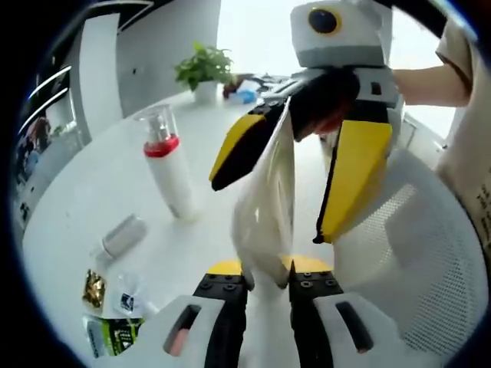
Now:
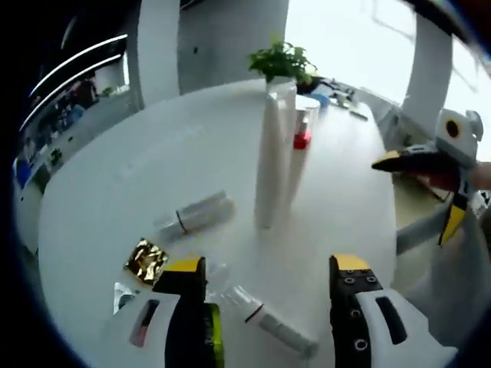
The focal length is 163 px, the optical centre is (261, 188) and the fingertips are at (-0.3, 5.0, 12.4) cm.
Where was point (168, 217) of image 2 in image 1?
[98, 246]
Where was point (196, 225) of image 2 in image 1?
[118, 249]
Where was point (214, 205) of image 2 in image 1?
[128, 228]
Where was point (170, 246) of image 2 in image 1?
[106, 272]
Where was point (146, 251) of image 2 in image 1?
[93, 280]
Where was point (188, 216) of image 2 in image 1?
[110, 243]
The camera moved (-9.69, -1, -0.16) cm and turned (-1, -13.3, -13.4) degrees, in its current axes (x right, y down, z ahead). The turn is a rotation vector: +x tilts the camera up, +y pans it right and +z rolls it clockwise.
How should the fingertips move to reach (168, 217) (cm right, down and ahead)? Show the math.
Match in image 1: (98, 246)
Lens distortion: too large to triangulate
Estimated depth ≈ 19.8 cm
Right of the camera ≈ -13.0 cm
Down from the camera ≈ 4.0 cm
From the fingertips = (right, down, depth) - fingertips = (-13.0, 4.0, 19.8) - (-0.3, 5.0, 12.4) = (-12.7, -1.0, 7.4) cm
Would the fingertips close on that exact spot? no
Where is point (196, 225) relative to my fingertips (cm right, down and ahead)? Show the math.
Match in image 1: (118, 249)
Lens distortion: too large to triangulate
Estimated depth ≈ 21.1 cm
Right of the camera ≈ -9.1 cm
Down from the camera ≈ 5.1 cm
From the fingertips = (right, down, depth) - fingertips = (-9.1, 5.1, 21.1) - (-0.3, 5.0, 12.4) = (-8.8, 0.1, 8.7) cm
Would the fingertips close on that exact spot? no
